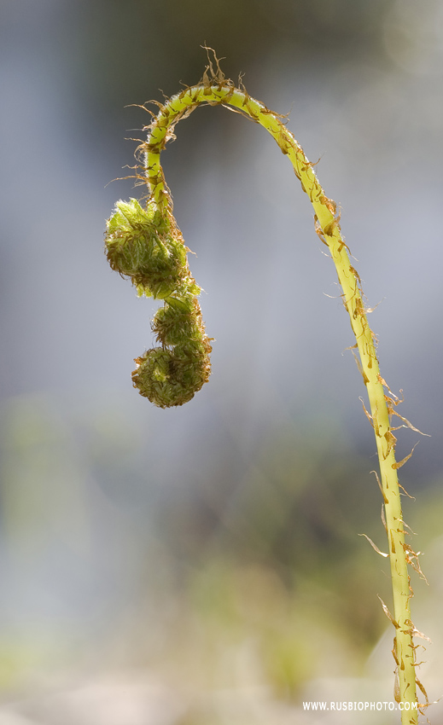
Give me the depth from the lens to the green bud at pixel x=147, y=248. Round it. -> That's 10 cm.
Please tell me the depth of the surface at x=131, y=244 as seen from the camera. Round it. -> The depth is 10 cm.
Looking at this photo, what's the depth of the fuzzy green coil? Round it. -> 11 cm, roughly.
